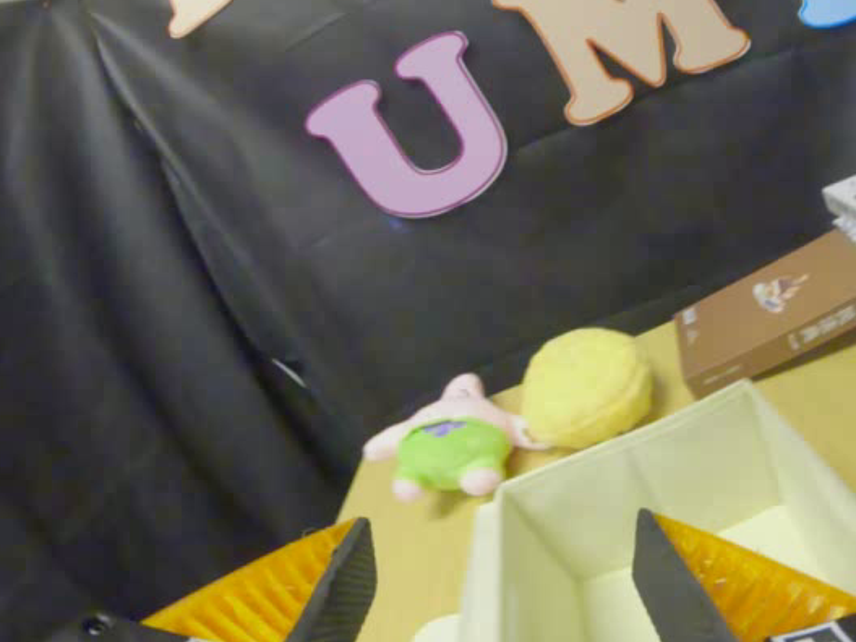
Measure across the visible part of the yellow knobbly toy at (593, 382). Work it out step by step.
Physical span ~ 15.8 cm
Endpoints: (522, 415), (645, 359)
Span in the image = sqrt((645 - 522)**2 + (415 - 359)**2) = 135 px
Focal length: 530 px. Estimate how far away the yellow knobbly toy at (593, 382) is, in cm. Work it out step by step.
Distance = focal length * physical span / span in the image = 530 * 15.8 / 135 = 62.0 cm
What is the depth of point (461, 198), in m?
0.861
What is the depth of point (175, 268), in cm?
82.0
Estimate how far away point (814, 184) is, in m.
0.797
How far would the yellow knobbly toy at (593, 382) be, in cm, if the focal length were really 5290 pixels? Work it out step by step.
Distance = focal length * physical span / span in the image = 5290 * 15.8 / 135 = 619.1 cm
